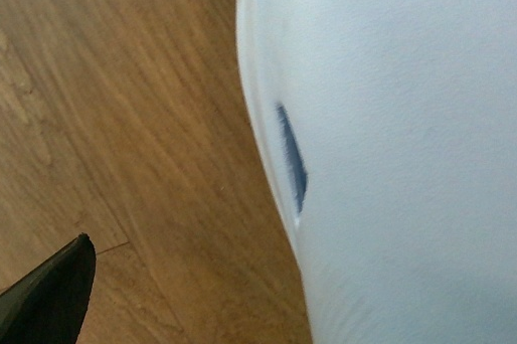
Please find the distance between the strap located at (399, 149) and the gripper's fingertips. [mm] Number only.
46
